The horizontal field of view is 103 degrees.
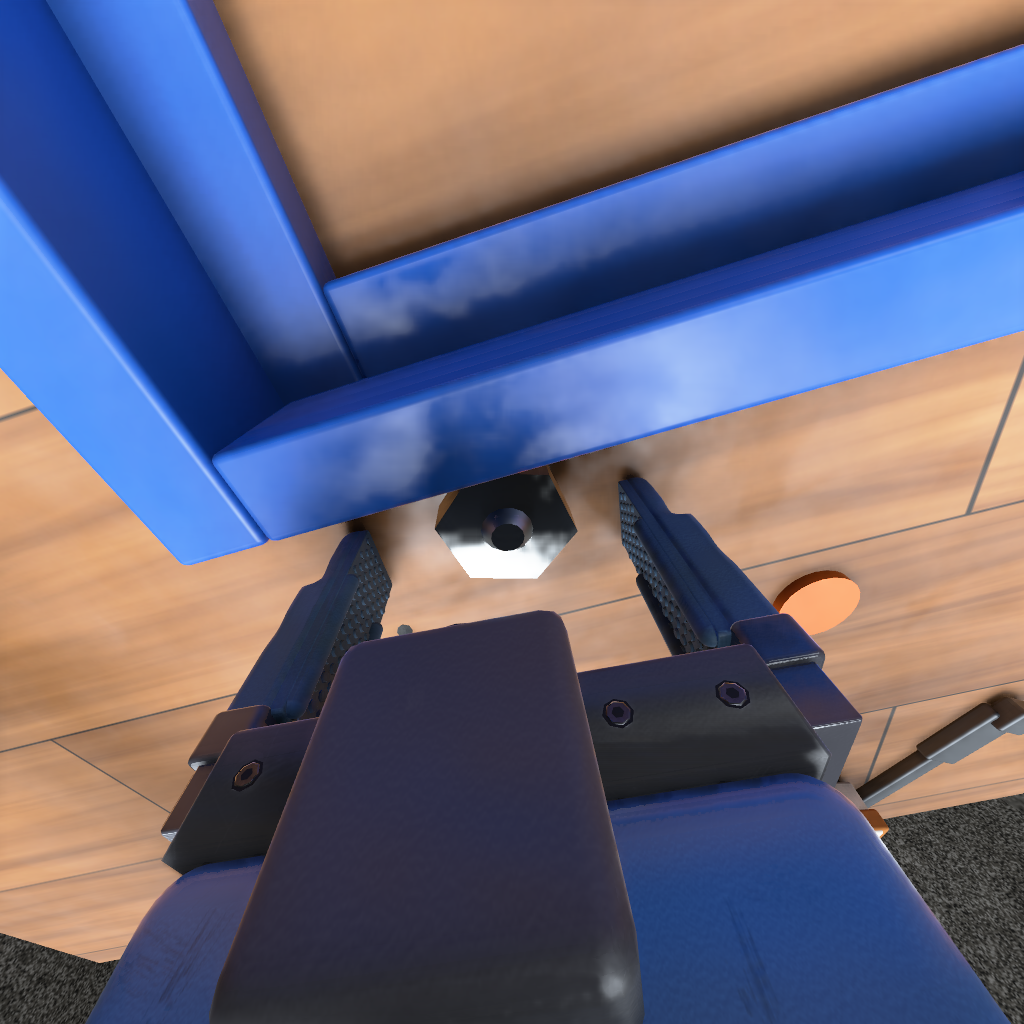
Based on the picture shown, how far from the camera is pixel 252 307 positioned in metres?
0.098

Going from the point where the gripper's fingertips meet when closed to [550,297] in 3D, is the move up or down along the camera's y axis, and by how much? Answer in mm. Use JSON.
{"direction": "up", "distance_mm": 63}

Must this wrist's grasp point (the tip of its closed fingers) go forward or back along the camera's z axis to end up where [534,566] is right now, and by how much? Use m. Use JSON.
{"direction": "back", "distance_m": 0.026}

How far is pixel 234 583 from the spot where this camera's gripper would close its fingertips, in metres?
0.109

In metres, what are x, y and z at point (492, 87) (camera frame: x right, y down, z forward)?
(-0.005, -0.098, 0.093)

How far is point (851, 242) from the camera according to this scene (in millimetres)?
79

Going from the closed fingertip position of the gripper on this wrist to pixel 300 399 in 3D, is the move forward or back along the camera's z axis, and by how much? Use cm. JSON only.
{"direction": "back", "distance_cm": 4.9}

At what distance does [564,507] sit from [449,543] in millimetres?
37

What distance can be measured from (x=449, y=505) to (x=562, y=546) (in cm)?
3.8

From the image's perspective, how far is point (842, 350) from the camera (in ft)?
0.246

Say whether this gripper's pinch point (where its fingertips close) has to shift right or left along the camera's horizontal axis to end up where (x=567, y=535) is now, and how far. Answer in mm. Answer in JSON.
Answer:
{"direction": "right", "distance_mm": 23}

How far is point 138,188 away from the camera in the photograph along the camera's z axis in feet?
0.264

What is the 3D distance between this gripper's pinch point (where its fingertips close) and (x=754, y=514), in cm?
10.2

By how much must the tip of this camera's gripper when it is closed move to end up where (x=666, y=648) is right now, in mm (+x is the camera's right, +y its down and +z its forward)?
(82, 58, 41)

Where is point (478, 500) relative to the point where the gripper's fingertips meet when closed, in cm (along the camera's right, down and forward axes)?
(-0.5, -1.3, -4.0)

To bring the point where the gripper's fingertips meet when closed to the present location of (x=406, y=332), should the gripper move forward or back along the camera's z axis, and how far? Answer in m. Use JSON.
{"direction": "back", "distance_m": 0.055}

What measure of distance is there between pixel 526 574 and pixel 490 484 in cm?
3.5

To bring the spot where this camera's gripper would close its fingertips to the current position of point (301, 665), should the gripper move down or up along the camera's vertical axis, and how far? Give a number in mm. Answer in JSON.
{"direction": "down", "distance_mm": 28}

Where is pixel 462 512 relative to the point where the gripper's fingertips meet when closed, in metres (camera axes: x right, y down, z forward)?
(-0.009, -0.009, -0.039)

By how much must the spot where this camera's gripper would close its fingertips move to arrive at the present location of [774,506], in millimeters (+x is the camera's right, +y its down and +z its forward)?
(109, -11, 1)
